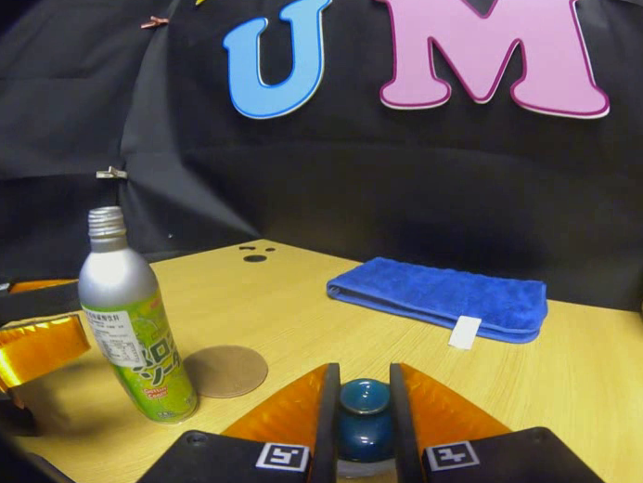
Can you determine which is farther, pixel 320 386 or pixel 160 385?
pixel 160 385

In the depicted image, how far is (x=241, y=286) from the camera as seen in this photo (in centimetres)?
52.6

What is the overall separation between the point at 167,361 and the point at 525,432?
0.23 meters

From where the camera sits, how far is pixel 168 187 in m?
0.95

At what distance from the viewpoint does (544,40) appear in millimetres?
244

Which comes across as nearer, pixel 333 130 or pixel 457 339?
pixel 457 339

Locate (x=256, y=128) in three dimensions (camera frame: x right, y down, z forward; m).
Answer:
(-0.167, -0.309, 0.671)

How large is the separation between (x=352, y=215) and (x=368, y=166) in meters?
0.12

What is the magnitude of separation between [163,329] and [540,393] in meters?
0.35

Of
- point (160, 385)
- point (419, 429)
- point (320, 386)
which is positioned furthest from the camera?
point (160, 385)

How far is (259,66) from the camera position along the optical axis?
604 millimetres

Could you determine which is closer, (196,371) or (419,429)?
(419,429)

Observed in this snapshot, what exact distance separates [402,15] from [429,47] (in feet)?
0.34

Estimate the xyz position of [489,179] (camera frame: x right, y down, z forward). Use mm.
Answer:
(262, -112, 408)

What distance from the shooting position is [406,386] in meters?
0.11

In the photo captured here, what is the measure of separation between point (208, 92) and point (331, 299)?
0.77 m

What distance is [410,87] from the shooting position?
42.5 centimetres

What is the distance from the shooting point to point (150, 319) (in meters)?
0.18

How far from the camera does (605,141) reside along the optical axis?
0.25m

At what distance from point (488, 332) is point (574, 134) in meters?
0.35

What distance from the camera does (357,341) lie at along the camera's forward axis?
0.35 m

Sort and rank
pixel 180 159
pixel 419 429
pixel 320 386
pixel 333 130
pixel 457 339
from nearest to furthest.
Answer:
pixel 419 429 < pixel 320 386 < pixel 457 339 < pixel 333 130 < pixel 180 159

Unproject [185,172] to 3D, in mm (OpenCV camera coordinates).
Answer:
(-482, -266, 938)
